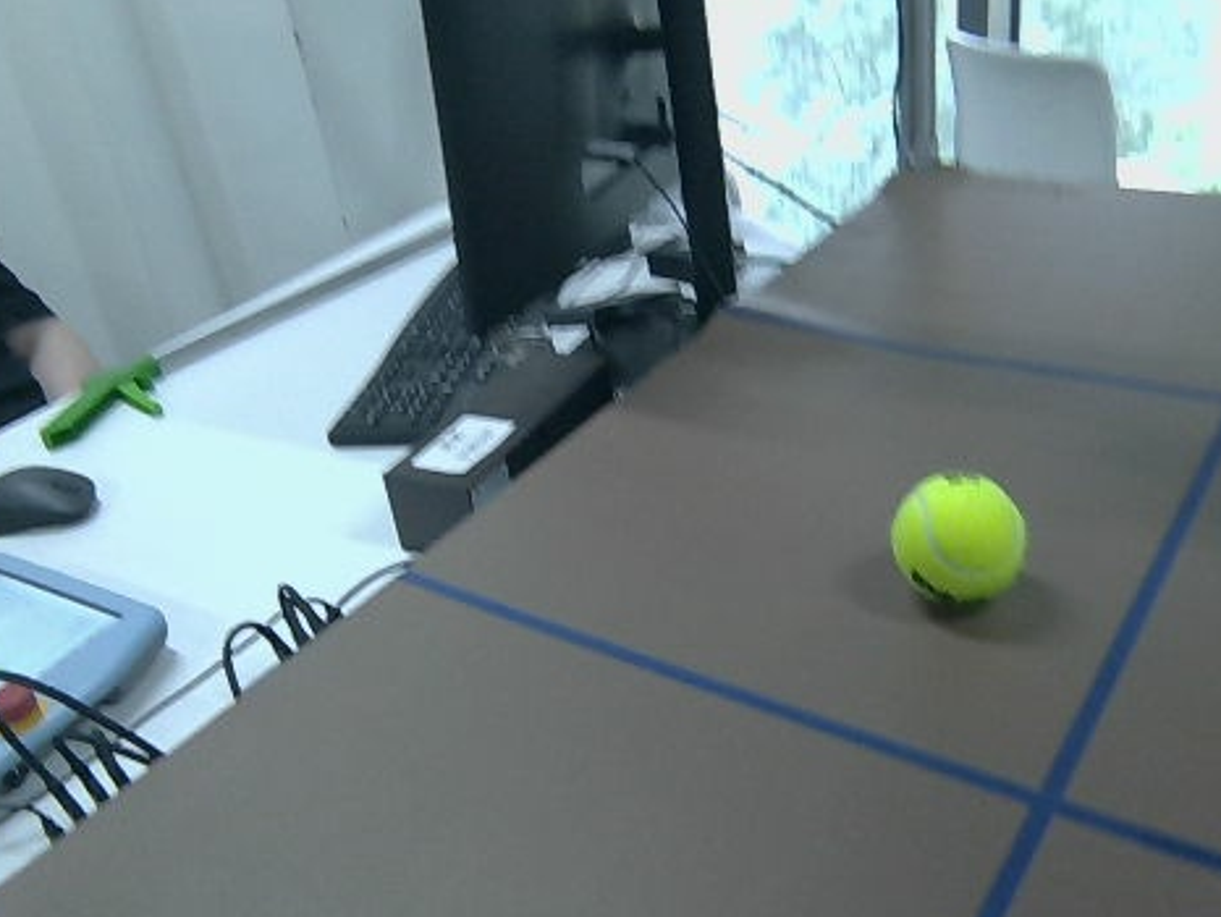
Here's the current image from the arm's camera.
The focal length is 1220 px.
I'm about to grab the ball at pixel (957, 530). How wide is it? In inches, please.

Close to 2.7 inches.

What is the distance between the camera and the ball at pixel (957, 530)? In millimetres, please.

625 millimetres, roughly.

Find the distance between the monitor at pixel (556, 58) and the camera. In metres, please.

Roughly 0.979 metres.

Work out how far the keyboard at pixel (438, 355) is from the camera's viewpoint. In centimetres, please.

The depth is 123.7 centimetres.

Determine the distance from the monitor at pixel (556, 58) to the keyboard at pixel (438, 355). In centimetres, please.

About 35.5 centimetres.

